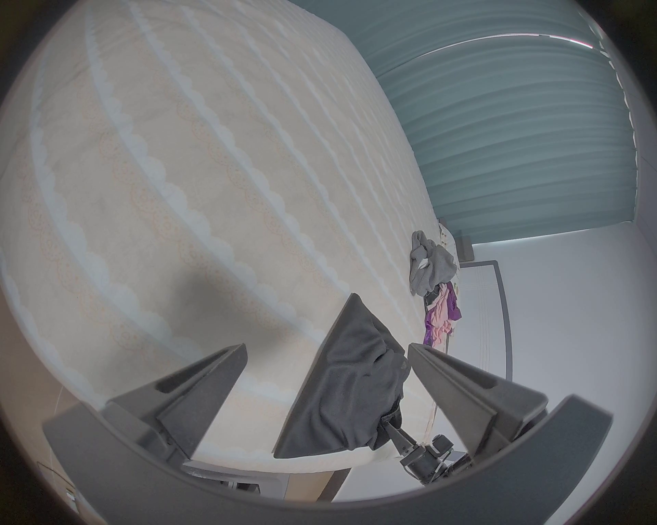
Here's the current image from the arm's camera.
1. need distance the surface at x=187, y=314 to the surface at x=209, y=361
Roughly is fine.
My estimate is 6 cm.
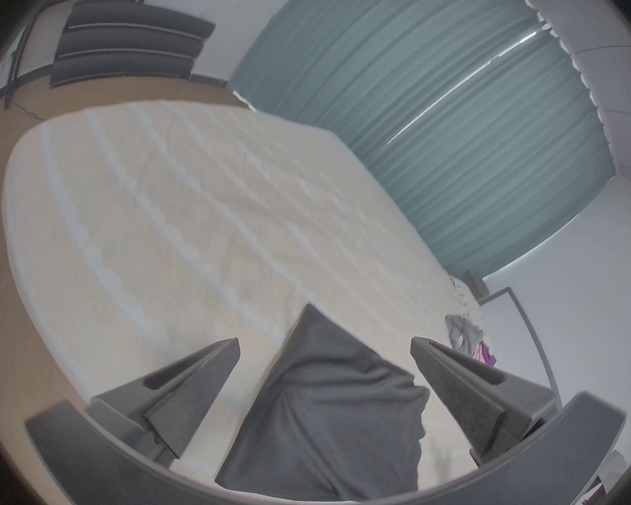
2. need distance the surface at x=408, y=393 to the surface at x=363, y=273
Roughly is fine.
My estimate is 25 cm.
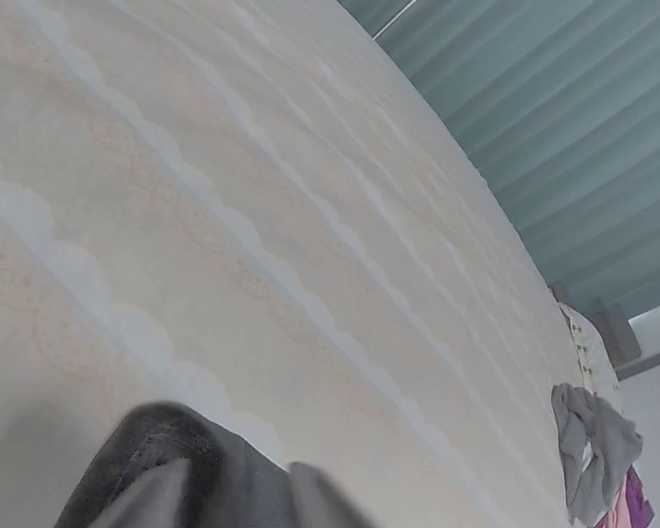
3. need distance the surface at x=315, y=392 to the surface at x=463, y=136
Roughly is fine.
My estimate is 151 cm.
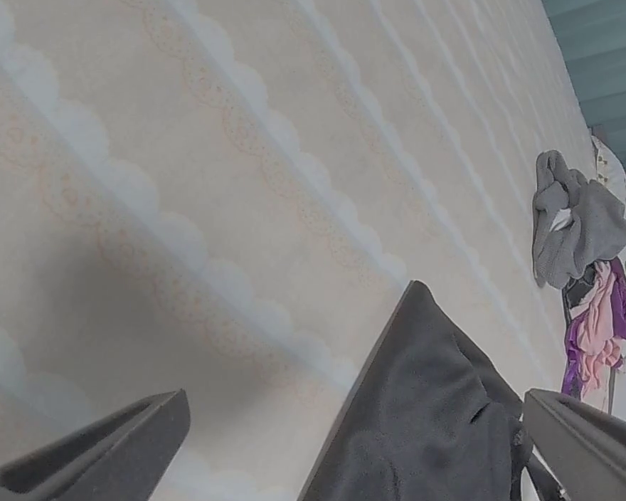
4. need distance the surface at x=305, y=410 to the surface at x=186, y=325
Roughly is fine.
My estimate is 8 cm.
